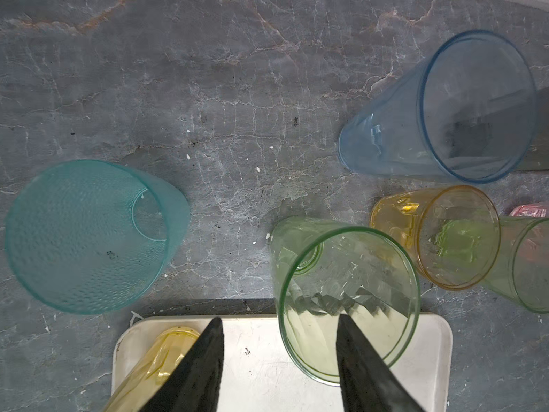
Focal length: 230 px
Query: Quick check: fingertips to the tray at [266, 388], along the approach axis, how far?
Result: The gripper's remaining advance to be level with the tray at [266, 388] is 0.083 metres.
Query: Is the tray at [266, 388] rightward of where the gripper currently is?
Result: No.
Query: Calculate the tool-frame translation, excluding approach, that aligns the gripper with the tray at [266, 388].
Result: To center the tray at [266, 388] on the tool axis, the gripper moves 0.016 metres left and 0.207 metres down.
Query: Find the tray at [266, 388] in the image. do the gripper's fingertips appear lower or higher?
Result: The gripper's fingertips are higher in the image.
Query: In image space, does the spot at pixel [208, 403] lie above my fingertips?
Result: No.
